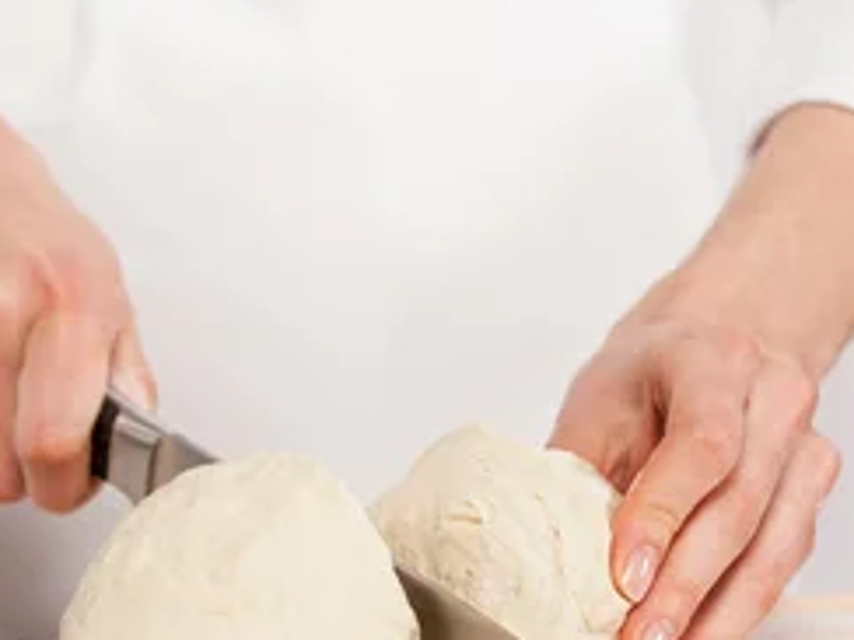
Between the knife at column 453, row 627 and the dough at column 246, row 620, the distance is 0.07 metres.
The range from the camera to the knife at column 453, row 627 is 1.69 metres.
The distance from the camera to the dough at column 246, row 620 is 1.67 metres.
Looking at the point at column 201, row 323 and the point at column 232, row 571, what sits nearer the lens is the point at column 232, row 571.
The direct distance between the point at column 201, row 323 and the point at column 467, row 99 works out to 0.14 metres.
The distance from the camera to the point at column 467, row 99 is 1.97 metres.
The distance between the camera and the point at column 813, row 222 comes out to 1.91 metres.
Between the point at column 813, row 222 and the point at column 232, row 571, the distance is 0.34 metres.
